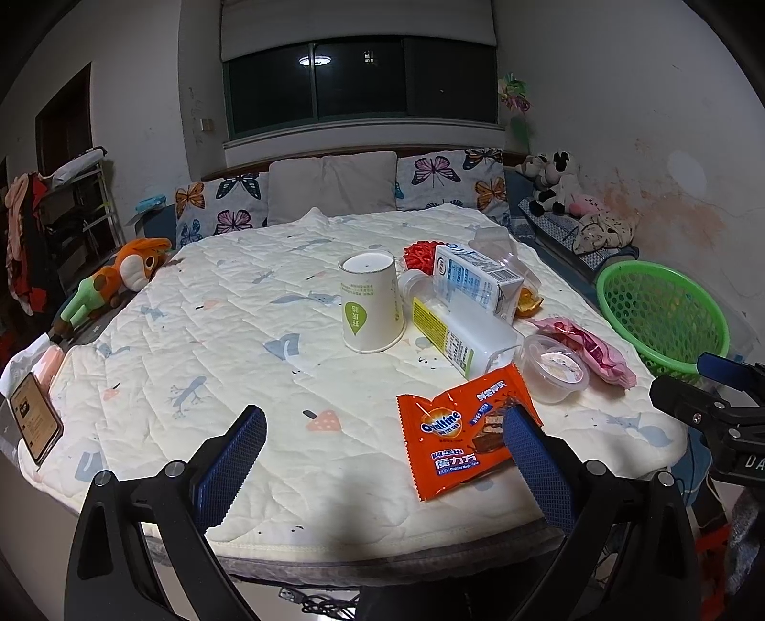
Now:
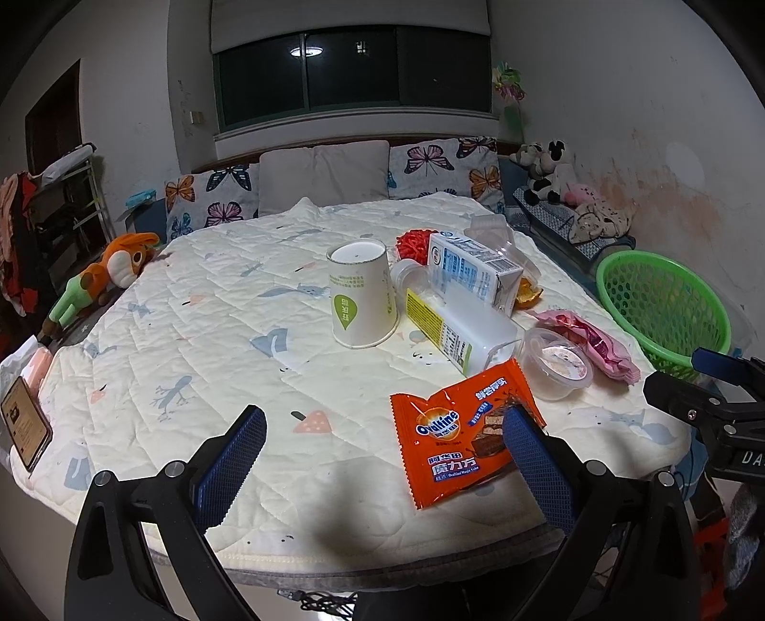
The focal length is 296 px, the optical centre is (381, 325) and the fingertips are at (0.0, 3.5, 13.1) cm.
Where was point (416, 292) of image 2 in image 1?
[422, 301]
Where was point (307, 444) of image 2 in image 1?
[318, 442]
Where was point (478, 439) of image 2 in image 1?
[479, 437]
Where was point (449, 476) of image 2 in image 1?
[451, 470]
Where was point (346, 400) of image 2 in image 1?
[356, 401]
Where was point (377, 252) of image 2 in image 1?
[385, 263]
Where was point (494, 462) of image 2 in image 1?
[493, 458]
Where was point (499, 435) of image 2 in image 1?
[499, 434]
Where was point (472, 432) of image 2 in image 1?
[473, 430]
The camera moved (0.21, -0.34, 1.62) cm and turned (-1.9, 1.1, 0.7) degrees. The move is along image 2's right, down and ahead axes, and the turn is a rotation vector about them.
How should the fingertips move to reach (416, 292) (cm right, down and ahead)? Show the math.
In image 1: (422, 301)
Lens distortion: small
Without the rotation = (422, 301) rotated by (1.9, -1.1, -0.7) degrees = (416, 291)
Disparity in y = 291 - 292 = -1 px, too small to triangulate
Depth: about 28.4 cm
Right of the camera = (x - centre x) * depth / focal length = (416 - 381) * 28.4 / 296 = 3.4 cm
Down from the camera = (y - centre y) * depth / focal length = (292 - 325) * 28.4 / 296 = -3.2 cm
Offset = (right, down, depth) - fingertips = (3.4, -3.2, 28.4) - (0.0, 3.5, 13.1) = (3.4, -6.7, 15.3) cm
Between the fingers? no
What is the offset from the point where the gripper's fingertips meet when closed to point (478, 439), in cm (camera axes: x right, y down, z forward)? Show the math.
In image 1: (479, 437)
Lens distortion: small
Without the rotation = (479, 437) rotated by (1.9, -1.1, -0.7) degrees = (473, 424)
Disparity in y = 424 - 439 = -15 px
Pixels from centre = 424 - 325 = 99 px
Depth = (focal length * move down - pixels from centre * move ahead) / disparity = (296 * (-0.34) - 99 * 1.62) / (-15) = (-100.64 - 160.38) / (-15) = -261.02 / (-15) = 17.4 cm
Right of the camera: about 6.3 cm
Down from the camera: about 7.4 cm
Offset = (right, down, depth) - fingertips = (6.3, 7.4, 17.4) - (0.0, 3.5, 13.1) = (6.3, 3.9, 4.3) cm
Between the fingers? no
